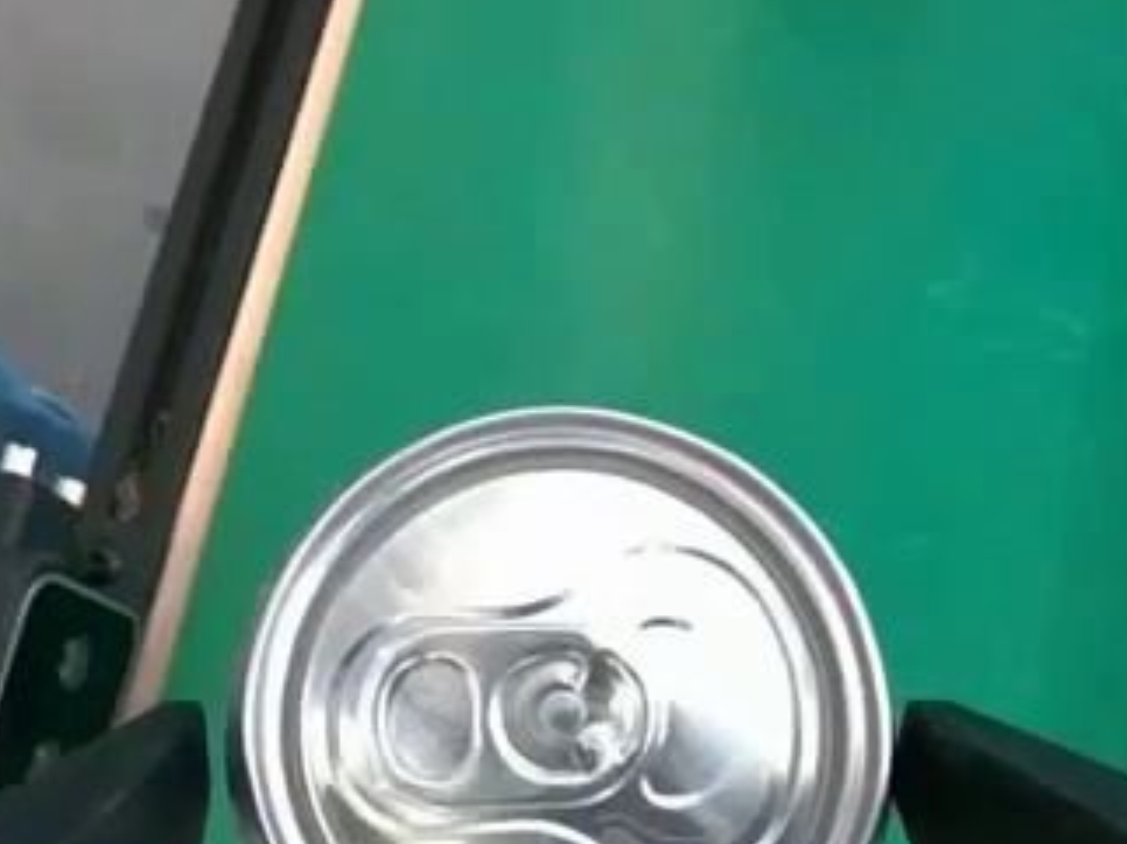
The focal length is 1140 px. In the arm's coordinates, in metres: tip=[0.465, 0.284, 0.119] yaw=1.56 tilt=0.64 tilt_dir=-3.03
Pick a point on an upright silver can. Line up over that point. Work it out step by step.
Upright silver can: at (561, 740)
Going straight down, the gripper lands at: (586, 769)
Gap right in the picture: about -0.002 m
Gap up in the picture: about 0.001 m
Picture right, in the arm's axes = (cos(yaw), sin(yaw)) = (cos(1.56), sin(1.56)) = (0.011, 1.000)
Picture up, in the arm's axes = (-sin(yaw), cos(yaw)) = (-1.000, 0.011)
Move = gap right * picture right + gap up * picture up = -0.002 * (0.011, 1.000) + 0.001 * (-1.000, 0.011) = (-0.001, -0.002) m
New position = tip + move = (0.465, 0.284) + (-0.001, -0.002) = (0.464, 0.282) m
Length of the move = sqrt((-0.001)^2 + (-0.002)^2) = 0.002 m
Lined up already (within 0.02 m)? 0.002 < 0.02, so yes
